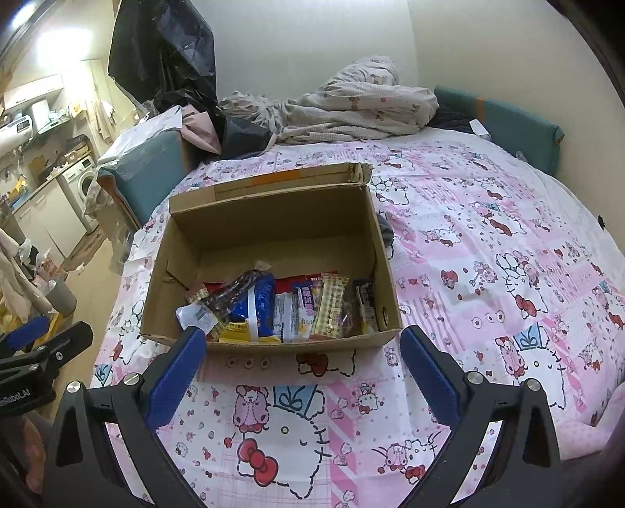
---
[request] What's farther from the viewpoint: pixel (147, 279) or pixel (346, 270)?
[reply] Pixel (147, 279), I'd say.
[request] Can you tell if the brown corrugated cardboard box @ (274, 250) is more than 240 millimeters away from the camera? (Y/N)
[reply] Y
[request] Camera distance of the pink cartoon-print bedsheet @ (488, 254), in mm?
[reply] It's 318 millimeters away.
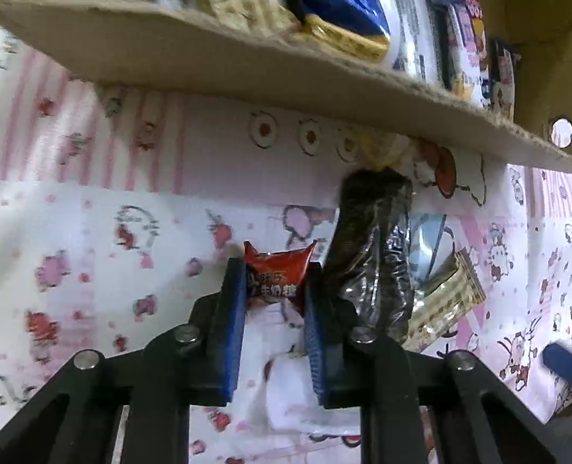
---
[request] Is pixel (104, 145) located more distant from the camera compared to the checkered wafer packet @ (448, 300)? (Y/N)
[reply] N
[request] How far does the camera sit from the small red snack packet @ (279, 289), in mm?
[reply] Estimated at 120 millimeters.
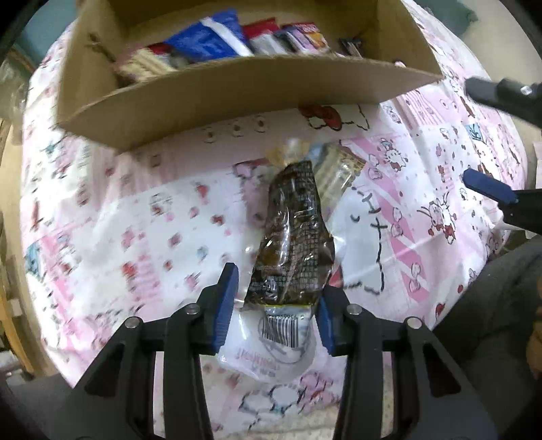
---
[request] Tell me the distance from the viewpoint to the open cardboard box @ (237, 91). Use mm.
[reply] Roughly 111 millimeters.
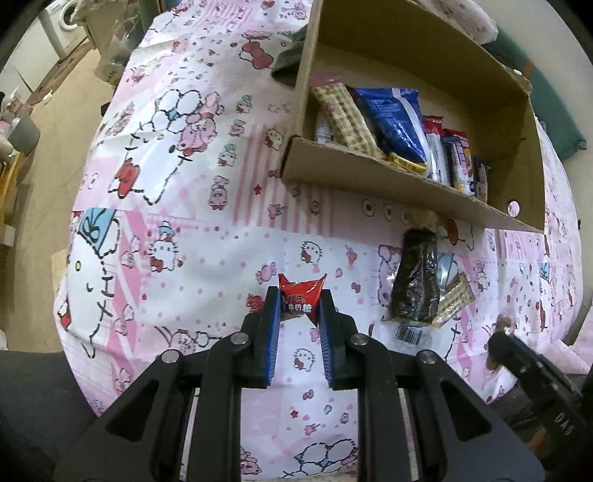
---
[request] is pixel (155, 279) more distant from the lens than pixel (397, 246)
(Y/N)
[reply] N
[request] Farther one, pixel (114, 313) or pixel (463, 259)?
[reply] Pixel (463, 259) sits farther back.
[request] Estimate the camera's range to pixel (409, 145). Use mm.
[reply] Depth: 167 millimeters.
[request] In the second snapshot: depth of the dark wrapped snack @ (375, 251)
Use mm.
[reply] It's about 149 millimeters away.
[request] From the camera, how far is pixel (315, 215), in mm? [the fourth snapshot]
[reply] It's about 187 millimeters away.
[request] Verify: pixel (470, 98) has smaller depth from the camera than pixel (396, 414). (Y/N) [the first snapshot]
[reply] N
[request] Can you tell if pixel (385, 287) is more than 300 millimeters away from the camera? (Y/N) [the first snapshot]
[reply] N
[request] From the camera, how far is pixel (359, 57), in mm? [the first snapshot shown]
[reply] 1137 millimeters.
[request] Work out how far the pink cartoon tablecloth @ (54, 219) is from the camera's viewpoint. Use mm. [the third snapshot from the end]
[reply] I'd say 106 millimeters.
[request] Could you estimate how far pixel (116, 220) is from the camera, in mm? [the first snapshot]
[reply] The depth is 712 millimeters.
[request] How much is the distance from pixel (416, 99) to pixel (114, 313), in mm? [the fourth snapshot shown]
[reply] approx 344 millimeters
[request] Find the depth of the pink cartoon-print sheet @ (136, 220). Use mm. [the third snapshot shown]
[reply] 137 millimeters from the camera.
